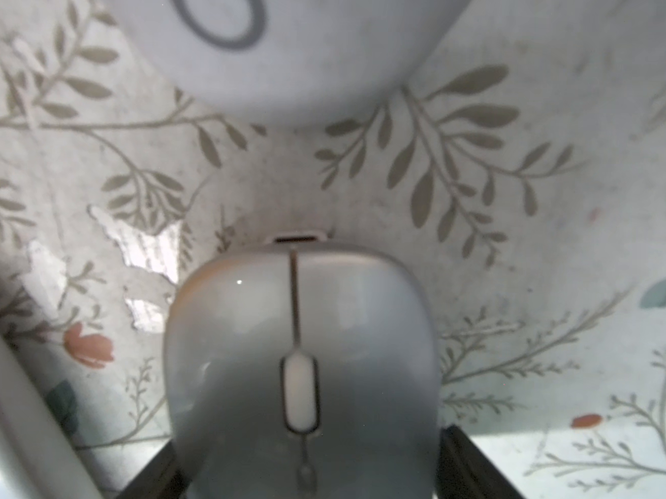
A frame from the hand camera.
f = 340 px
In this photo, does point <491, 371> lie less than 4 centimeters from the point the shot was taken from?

Nope.

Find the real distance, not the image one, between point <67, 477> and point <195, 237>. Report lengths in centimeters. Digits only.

7.2

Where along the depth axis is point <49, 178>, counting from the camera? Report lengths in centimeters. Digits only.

6.9

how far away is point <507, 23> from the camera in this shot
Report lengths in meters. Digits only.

0.063

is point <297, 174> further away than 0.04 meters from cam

Yep.

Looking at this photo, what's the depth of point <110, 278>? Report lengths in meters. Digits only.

0.079

